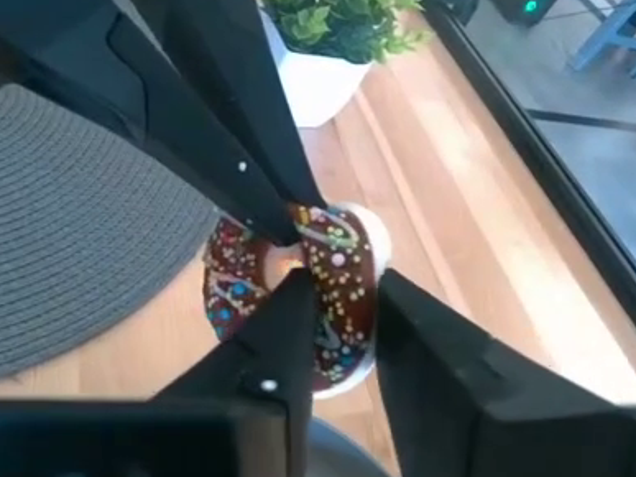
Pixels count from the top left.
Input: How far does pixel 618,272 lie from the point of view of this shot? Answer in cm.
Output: It's roughly 43 centimeters from the lens.
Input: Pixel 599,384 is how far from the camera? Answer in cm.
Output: The depth is 36 centimeters.
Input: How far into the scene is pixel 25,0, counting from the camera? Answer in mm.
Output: Maybe 81 millimeters.
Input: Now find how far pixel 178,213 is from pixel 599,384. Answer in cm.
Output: Just about 29 centimeters.
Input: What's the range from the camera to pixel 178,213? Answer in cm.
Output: Estimated at 29 centimeters.
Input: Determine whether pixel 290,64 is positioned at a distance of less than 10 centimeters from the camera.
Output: No
